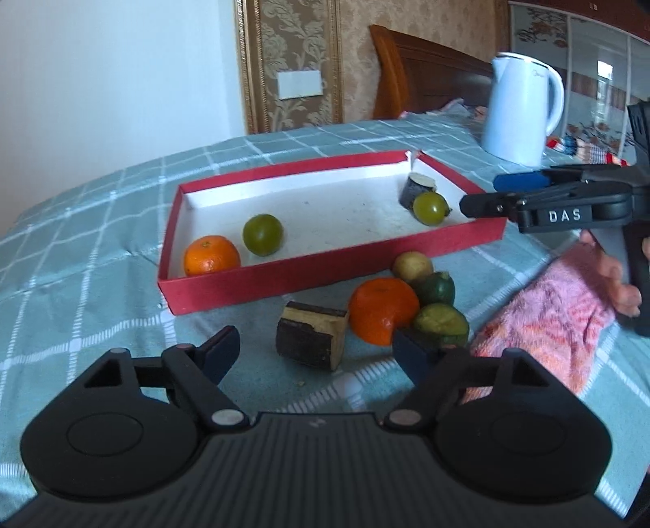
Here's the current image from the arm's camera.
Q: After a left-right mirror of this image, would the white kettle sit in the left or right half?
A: Left.
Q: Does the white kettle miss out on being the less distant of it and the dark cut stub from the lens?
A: Yes.
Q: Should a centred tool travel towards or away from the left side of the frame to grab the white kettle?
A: Away from.
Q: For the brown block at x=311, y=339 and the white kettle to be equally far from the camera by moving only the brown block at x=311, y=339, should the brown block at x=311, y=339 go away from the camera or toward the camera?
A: Away from the camera.
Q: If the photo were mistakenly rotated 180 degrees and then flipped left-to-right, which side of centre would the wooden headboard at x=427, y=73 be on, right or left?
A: Right.
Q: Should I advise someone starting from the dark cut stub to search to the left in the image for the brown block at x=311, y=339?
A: Yes.
